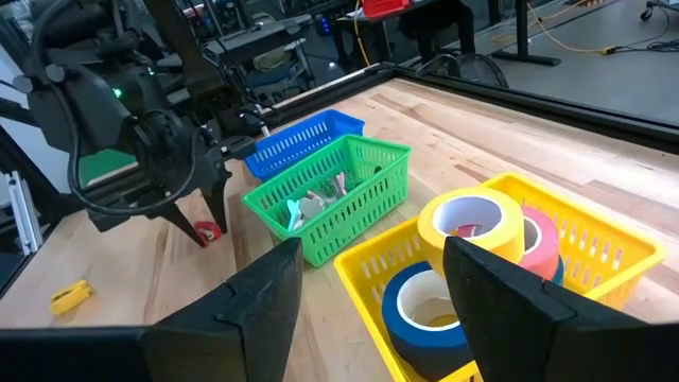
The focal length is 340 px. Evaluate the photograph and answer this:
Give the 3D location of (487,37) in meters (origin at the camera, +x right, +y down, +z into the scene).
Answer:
(1.555, -1.694, 3.754)

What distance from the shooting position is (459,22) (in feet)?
9.403

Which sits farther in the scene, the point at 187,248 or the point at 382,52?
the point at 382,52

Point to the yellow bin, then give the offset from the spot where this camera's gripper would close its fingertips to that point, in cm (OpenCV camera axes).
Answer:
(594, 249), offset (14.0, 1.7, 9.8)

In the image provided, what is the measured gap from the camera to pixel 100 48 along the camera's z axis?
0.297 meters

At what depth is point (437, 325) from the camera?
0.718 feet

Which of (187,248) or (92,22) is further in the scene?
(187,248)

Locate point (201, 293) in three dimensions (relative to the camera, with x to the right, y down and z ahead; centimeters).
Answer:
(-14.5, 10.1, 34.2)

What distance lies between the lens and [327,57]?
11.938 ft

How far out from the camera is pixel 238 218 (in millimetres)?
447

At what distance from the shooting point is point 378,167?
39.3cm

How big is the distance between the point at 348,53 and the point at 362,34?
741 mm

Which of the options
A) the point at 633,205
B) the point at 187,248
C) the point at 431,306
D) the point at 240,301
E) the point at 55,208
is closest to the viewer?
the point at 240,301

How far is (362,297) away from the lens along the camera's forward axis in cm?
25.3

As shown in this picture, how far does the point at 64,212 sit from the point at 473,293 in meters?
0.792

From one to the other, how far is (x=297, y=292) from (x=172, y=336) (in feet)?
0.192

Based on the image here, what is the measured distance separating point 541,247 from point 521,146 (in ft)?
0.728

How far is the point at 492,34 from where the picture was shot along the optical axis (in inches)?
149.14
